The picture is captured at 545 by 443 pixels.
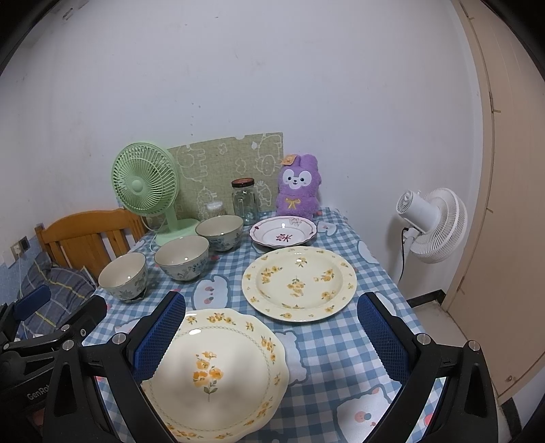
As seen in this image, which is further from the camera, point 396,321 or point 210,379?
point 210,379

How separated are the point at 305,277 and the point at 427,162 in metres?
0.767

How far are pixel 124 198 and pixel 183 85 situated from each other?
41.9 centimetres

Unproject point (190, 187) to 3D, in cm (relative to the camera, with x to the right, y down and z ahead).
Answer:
(-28.4, -16.5, 69.5)

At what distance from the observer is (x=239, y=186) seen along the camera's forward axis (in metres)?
0.607

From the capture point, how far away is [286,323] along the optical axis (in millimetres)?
313

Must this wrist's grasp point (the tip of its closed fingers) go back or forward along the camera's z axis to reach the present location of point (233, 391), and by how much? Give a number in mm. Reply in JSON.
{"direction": "forward", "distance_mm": 77}

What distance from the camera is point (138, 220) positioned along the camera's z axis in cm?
69.4

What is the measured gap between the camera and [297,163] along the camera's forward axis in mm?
632

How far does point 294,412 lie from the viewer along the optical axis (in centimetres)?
18.0

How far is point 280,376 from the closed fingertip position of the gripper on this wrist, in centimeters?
15.0

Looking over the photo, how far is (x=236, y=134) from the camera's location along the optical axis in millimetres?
623

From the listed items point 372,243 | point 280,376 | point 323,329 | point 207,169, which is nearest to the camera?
point 280,376

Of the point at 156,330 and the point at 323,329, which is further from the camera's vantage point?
the point at 323,329

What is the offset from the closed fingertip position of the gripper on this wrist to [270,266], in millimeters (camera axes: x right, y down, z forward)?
(-1, 29, 292)

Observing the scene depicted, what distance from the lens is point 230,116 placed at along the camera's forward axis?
0.594 meters

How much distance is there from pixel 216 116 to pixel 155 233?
460 mm

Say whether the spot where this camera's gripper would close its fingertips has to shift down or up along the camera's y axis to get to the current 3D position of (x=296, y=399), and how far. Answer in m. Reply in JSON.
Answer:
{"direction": "down", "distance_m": 0.164}

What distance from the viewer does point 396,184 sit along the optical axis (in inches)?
28.17

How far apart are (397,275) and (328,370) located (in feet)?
2.127

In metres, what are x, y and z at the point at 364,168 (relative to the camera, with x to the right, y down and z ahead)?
(0.345, -0.240, 0.688)

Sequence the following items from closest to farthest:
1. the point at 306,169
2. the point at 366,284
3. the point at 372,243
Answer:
the point at 366,284
the point at 306,169
the point at 372,243

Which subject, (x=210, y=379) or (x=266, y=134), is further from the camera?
(x=266, y=134)

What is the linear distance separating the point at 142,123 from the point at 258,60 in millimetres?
456

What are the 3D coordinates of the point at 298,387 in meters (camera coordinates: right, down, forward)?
(0.035, 0.193, 0.212)

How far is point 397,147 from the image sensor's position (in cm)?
65.0

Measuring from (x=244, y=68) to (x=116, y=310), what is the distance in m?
0.761
